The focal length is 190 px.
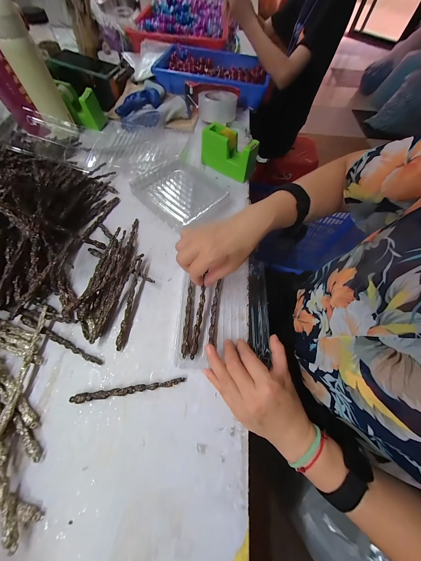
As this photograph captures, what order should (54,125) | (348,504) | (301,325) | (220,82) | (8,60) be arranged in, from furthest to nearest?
(220,82) > (54,125) > (8,60) > (301,325) > (348,504)

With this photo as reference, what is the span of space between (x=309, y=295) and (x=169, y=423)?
0.28 metres

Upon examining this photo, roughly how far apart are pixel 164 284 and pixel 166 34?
90.4cm

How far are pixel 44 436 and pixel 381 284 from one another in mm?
436

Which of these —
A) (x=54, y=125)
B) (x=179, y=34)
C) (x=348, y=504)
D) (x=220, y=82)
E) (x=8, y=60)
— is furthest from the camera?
(x=179, y=34)

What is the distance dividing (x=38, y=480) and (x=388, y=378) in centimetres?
39.8

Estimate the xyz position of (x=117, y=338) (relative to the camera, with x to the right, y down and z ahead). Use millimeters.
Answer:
(-143, 89, 295)

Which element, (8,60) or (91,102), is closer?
(8,60)

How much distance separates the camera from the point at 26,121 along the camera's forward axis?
0.47 meters

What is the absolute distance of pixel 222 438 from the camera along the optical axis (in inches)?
9.88

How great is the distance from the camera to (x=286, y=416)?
234 millimetres

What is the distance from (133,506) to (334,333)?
30.8cm

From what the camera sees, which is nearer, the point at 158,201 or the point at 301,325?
the point at 301,325

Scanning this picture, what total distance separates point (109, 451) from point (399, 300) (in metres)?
0.37

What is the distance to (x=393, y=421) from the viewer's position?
17.1cm

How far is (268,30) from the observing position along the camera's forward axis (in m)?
0.75

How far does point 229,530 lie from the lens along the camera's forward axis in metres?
0.21

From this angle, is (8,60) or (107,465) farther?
(8,60)

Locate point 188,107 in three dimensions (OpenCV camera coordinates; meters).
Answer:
(-0.064, -0.511, 0.567)

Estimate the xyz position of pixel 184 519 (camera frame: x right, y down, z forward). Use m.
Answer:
(-0.029, 0.272, 0.219)

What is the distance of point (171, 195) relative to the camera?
0.43 meters

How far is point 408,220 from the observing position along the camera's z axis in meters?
0.20

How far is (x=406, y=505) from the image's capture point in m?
0.21
